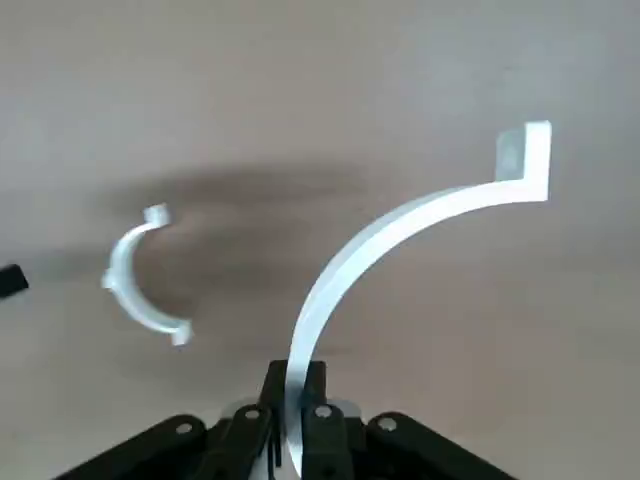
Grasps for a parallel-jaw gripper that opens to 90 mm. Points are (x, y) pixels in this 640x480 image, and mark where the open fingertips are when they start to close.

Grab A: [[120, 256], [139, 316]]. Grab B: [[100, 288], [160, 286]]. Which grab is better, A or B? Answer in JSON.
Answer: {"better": "B", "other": "finger_hits_object"}

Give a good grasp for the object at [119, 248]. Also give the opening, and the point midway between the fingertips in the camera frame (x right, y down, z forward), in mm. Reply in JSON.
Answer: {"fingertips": [[98, 278], [155, 277]], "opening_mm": 66, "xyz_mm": [-208, 39, 411]}

